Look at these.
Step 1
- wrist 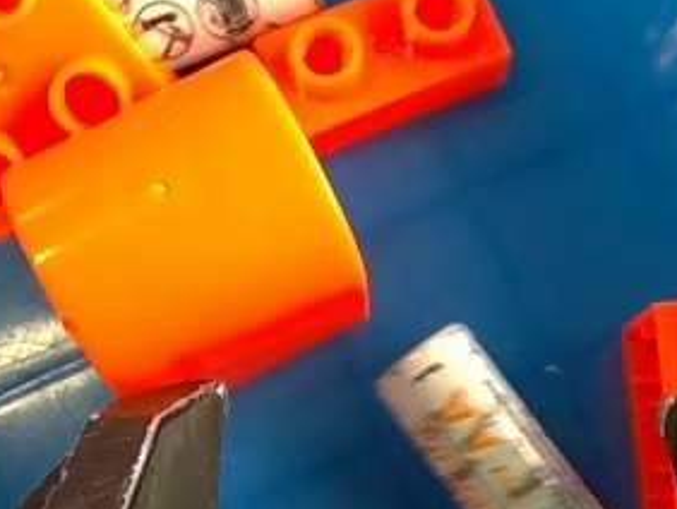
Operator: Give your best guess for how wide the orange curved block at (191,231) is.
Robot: 31 millimetres
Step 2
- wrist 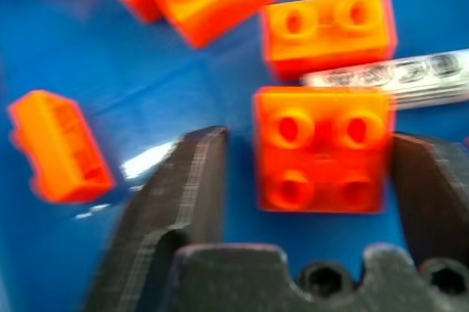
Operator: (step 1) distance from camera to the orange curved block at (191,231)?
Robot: 98 millimetres
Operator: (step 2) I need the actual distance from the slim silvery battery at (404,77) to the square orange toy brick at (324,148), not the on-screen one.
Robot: 28 millimetres
